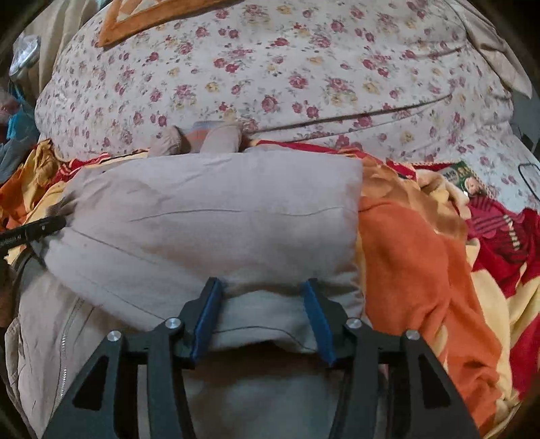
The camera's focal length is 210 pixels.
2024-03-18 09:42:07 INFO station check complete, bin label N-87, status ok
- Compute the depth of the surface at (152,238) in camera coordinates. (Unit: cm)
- ~13.6 centimeters
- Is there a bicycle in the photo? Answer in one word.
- No
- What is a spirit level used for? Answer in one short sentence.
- It is used to check whether a surface is perfectly horizontal or vertical.
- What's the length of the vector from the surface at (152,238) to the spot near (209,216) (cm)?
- ~4.7 centimeters
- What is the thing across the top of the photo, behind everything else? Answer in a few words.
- Pale fabric with small flowers
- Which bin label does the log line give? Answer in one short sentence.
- The bin label is N-87.
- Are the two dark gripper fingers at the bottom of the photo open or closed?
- Open, fingers spread apart
